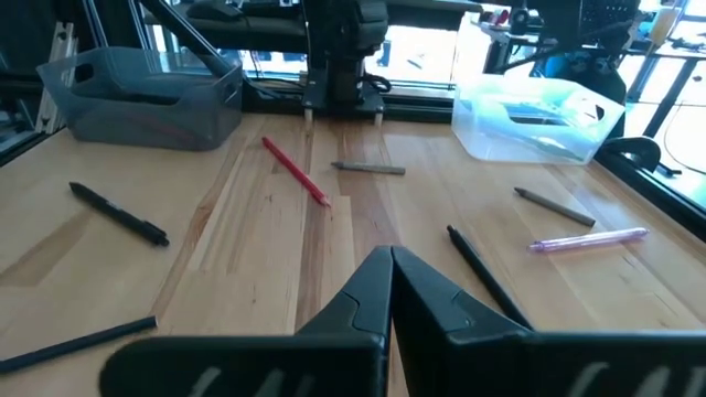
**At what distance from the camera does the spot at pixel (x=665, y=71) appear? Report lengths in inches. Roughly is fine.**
Close to 123 inches.

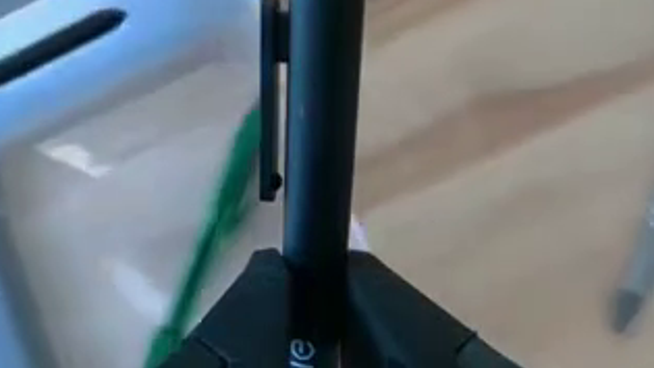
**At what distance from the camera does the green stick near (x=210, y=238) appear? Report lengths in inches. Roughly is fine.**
Close to 10 inches.

